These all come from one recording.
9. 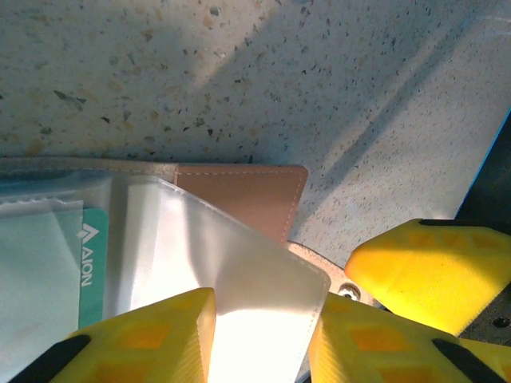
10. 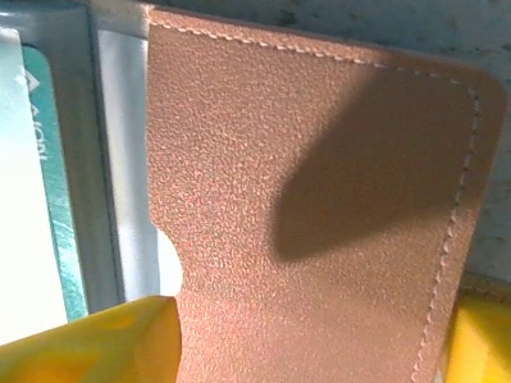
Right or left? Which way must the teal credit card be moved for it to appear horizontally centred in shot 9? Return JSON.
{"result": "right"}

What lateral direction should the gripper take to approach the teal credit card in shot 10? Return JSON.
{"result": "left"}

